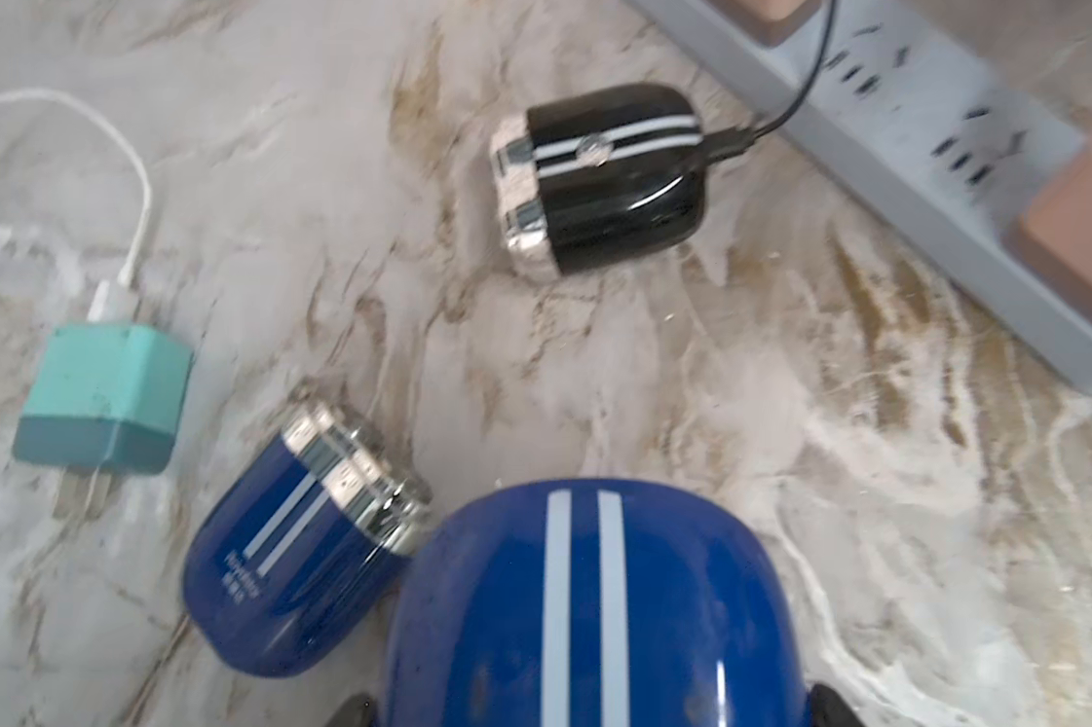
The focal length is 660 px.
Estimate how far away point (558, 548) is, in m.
0.082
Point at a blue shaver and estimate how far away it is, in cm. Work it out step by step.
Pixel: (307, 538)
Opposite edges: (226, 493), (376, 600)
Apparent size = √((376 - 226)² + (600 - 493)²) = 184 px
Actual size ≈ 5.3 cm
Distance from the camera = focal length × actual size / apparent size = 660 × 5.3 / 184 = 19.0 cm
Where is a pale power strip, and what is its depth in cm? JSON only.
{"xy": [944, 145], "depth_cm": 19.3}
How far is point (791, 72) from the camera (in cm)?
20.8
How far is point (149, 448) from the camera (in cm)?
22.1
